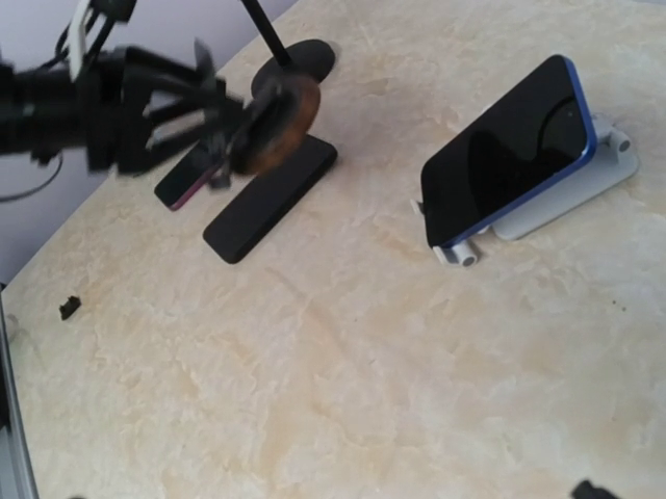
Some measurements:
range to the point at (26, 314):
62.8 cm
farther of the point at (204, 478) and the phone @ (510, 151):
the point at (204, 478)
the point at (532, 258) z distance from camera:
33.1 cm
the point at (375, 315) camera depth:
36.6 cm
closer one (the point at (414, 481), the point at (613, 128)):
the point at (414, 481)
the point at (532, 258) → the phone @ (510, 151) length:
7.4 cm
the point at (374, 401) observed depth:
32.6 cm
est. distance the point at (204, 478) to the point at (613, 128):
37.0 cm
